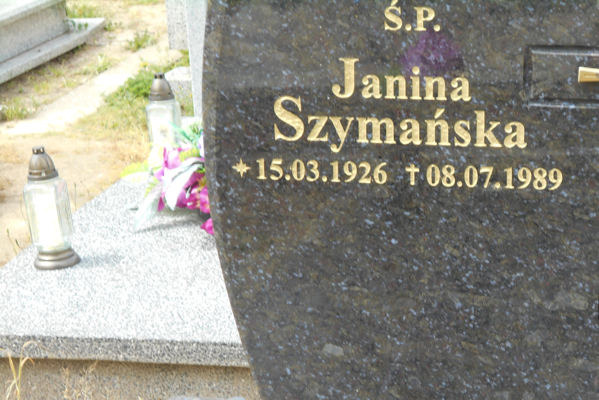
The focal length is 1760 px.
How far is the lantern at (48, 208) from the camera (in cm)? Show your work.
Endpoints: (38, 146), (59, 268)
Physical size ≈ 29.5 cm
Size in the image = √((59 − 38)² + (268 − 146)²) = 124 px
Distance = focal length × physical size ÷ size in the image = 1760 × 29.5 ÷ 124 = 418.7 cm
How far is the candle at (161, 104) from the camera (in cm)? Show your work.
Endpoints: (161, 72), (169, 145)
Physical size ≈ 21.2 cm
Size in the image = √((169 − 161)² + (145 − 72)²) = 73 px
Distance = focal length × physical size ÷ size in the image = 1760 × 21.2 ÷ 73 = 511.1 cm
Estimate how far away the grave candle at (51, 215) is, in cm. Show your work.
Endpoints: (39, 146), (58, 268)
Physical size ≈ 29.5 cm
Size in the image = √((58 − 39)² + (268 − 146)²) = 123 px
Distance = focal length × physical size ÷ size in the image = 1760 × 29.5 ÷ 123 = 422.1 cm
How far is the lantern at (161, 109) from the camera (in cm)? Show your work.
Endpoints: (159, 72), (166, 144)
Physical size ≈ 20.7 cm
Size in the image = √((166 − 159)² + (144 − 72)²) = 72 px
Distance = focal length × physical size ÷ size in the image = 1760 × 20.7 ÷ 72 = 506.0 cm
